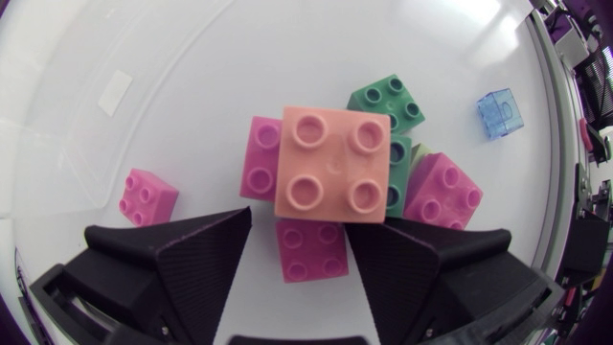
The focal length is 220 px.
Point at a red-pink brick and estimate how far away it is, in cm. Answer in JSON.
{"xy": [311, 251], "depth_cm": 9.2}
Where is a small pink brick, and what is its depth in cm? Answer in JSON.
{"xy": [147, 195], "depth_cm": 10.4}
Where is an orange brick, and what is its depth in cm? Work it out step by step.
Position in the image: (333, 164)
Endpoints: (329, 220), (337, 109)
Size in pixels = √((337 - 329)² + (220 - 109)²) = 111 px
Real size ≈ 3.1 cm
Distance from the camera = focal length × real size / size in pixels = 220 × 3.1 / 111 = 6.1 cm
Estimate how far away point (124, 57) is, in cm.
15.1
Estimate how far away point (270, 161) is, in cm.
7.9
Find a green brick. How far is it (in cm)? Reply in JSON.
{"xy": [389, 101], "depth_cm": 10.4}
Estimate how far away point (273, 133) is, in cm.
8.1
